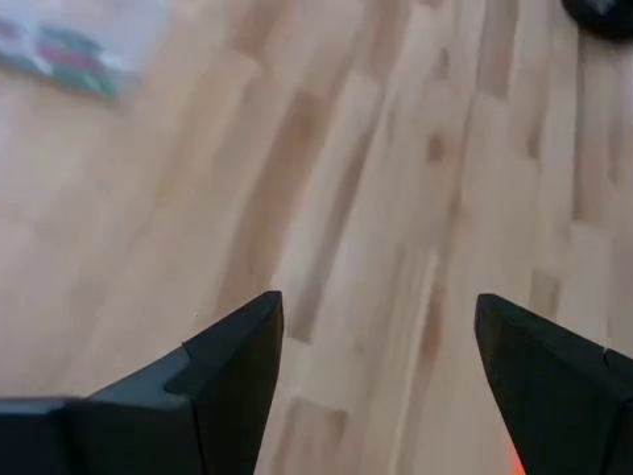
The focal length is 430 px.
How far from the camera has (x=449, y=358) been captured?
13.73 inches

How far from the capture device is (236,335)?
79 millimetres

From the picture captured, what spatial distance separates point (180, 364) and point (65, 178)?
13.51 inches

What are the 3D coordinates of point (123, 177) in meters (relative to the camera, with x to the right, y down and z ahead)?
(-0.158, -0.049, 0.362)

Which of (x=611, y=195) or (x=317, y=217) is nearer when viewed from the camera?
(x=317, y=217)

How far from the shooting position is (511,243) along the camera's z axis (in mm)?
402

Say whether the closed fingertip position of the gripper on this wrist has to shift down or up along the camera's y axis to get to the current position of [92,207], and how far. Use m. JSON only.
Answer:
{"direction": "up", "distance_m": 0.043}

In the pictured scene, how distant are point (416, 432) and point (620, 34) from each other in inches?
22.87

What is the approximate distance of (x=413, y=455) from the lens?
316mm

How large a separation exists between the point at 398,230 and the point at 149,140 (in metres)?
0.23

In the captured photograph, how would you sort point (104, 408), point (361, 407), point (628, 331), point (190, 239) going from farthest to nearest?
1. point (628, 331)
2. point (190, 239)
3. point (361, 407)
4. point (104, 408)

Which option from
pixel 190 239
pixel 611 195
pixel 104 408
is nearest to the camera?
pixel 104 408

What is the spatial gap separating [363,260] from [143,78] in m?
0.26

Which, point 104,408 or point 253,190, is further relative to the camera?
point 253,190

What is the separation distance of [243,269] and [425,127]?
23.9cm

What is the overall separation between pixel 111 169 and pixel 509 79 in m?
0.44

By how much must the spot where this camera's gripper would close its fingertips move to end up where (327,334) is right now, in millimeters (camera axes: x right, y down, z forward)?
(-9, 57, 232)

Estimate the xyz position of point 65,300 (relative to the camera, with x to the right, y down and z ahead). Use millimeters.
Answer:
(-180, 45, 319)

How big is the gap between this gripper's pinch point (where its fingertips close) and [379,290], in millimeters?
257

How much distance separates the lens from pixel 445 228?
396 mm

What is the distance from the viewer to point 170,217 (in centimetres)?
35.6

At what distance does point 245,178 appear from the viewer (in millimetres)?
381

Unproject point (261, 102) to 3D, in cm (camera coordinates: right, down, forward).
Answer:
(-5.2, -12.9, 41.5)

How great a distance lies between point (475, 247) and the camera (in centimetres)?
39.4

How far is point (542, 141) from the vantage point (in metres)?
0.46

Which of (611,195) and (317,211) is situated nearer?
(317,211)

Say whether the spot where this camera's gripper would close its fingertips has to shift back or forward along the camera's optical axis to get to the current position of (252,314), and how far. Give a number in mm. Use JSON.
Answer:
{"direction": "back", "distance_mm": 18}
